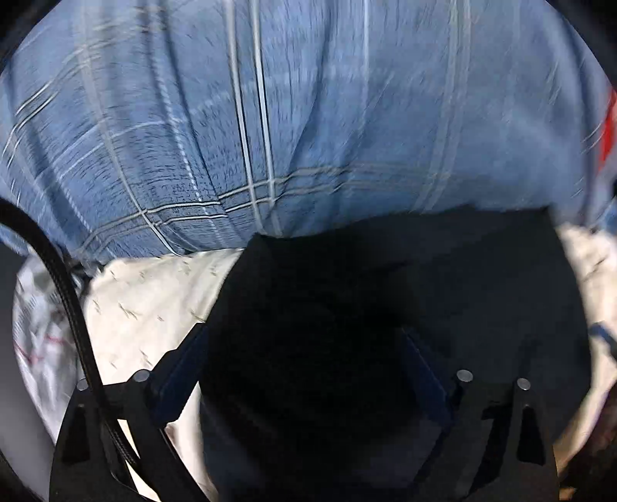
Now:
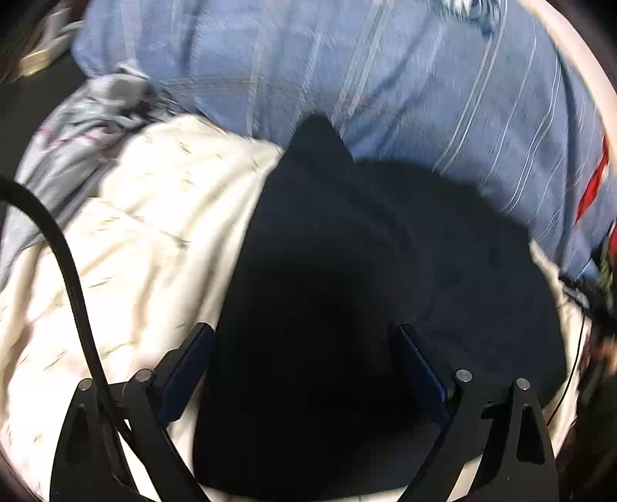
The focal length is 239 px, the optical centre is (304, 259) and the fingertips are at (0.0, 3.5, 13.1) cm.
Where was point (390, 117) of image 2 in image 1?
[329, 181]
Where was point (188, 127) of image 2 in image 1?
[121, 271]
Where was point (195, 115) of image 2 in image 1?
[119, 259]
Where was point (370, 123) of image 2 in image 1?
[304, 201]
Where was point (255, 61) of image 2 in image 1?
[130, 193]
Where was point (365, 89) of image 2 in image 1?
[274, 160]
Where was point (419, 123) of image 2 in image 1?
[378, 166]
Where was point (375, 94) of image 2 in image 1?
[293, 158]
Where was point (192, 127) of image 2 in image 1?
[125, 269]
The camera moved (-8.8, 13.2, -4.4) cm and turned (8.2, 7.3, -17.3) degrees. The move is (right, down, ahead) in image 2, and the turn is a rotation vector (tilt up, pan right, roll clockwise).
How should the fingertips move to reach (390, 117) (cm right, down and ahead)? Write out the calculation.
In image 1: (329, 181)
Lens distortion: too large to triangulate
Depth by eye ≈ 22.4 cm
Right of the camera ≈ 9.7 cm
Down from the camera ≈ -16.2 cm
Offset = (right, down, depth) − fingertips = (9.7, -16.2, 22.4) − (0.0, 3.5, 13.1) = (9.7, -19.7, 9.3) cm
If I closed now, would that point be between the fingertips? no
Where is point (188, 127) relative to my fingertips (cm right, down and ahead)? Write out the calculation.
In image 1: (121, 271)
Lens distortion: too large to triangulate
Depth by eye ≈ 20.5 cm
Right of the camera ≈ -12.5 cm
Down from the camera ≈ -14.2 cm
Offset = (right, down, depth) − fingertips = (-12.5, -14.2, 20.5) − (0.0, 3.5, 13.1) = (-12.5, -17.7, 7.4) cm
If I closed now, would that point be between the fingertips? no
